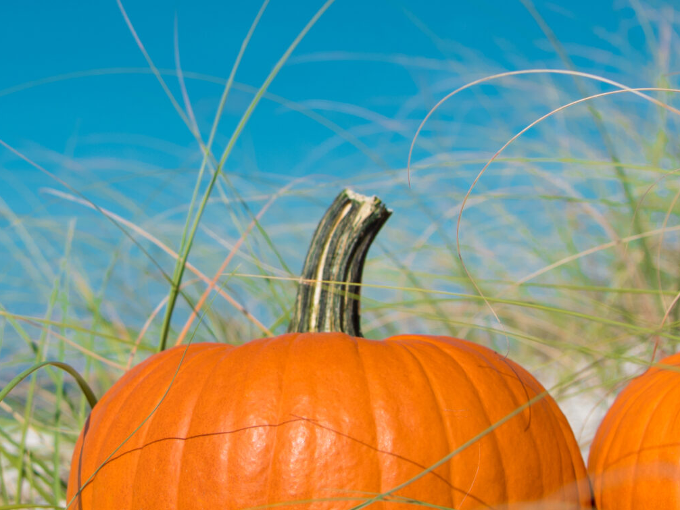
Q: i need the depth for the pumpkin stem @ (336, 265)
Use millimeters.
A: Close to 558 millimeters.
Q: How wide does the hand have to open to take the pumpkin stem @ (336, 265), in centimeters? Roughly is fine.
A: Something like 3 centimeters.
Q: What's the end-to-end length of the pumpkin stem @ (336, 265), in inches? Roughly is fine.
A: Best guess, 3 inches.
